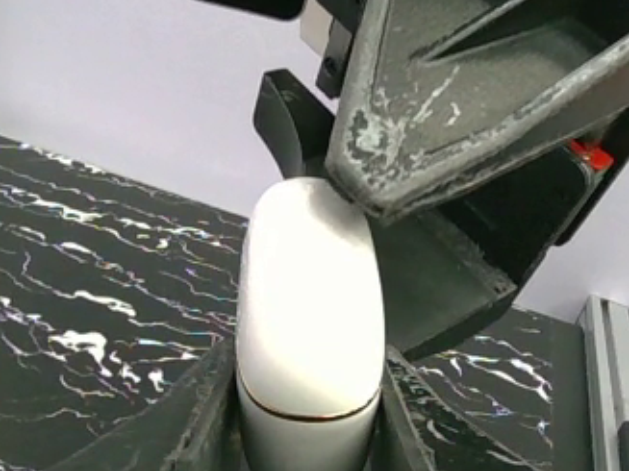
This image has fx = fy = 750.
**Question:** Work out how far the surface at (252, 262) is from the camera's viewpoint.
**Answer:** 11.9 cm.

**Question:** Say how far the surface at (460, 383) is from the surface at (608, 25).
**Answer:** 48.2 cm.

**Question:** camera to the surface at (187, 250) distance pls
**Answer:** 68.2 cm.

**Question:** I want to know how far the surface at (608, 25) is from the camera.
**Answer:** 15.1 cm.

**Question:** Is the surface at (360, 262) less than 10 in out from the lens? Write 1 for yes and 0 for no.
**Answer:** 1

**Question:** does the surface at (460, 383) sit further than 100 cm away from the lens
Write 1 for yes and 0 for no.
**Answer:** 0

